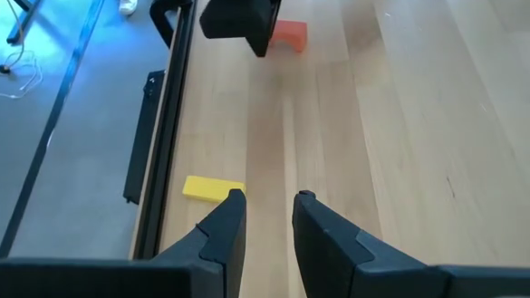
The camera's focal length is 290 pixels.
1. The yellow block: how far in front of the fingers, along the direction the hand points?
21.4 cm
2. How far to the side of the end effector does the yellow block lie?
left: 5.3 cm
